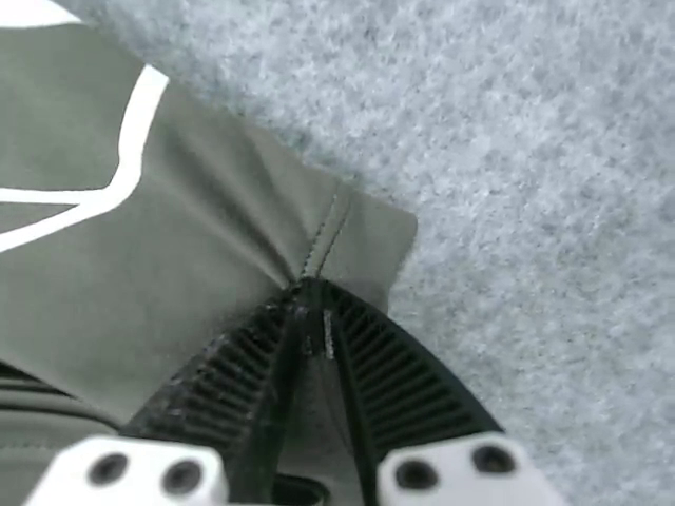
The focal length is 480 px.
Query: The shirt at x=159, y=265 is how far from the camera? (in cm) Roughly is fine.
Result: Approx. 12 centimetres.
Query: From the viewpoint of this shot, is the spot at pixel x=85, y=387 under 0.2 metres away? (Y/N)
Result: Y.
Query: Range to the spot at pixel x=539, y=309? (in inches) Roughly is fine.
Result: Approx. 5 inches.
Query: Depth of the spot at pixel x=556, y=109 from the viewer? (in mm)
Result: Approx. 114 millimetres.
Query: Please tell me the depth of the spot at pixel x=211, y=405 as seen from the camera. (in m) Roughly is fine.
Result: Approx. 0.09 metres.
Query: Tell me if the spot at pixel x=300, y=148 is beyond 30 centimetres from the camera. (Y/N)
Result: N.
